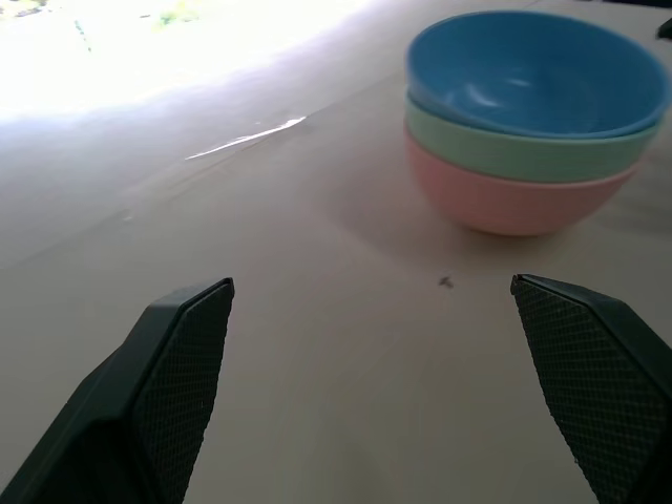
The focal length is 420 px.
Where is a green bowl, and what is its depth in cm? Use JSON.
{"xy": [509, 156], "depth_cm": 18.3}
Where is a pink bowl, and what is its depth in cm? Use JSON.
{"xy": [486, 204], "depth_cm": 20.3}
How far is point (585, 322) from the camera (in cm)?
7.4
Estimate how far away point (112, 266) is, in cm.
26.5
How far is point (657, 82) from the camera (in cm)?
20.7
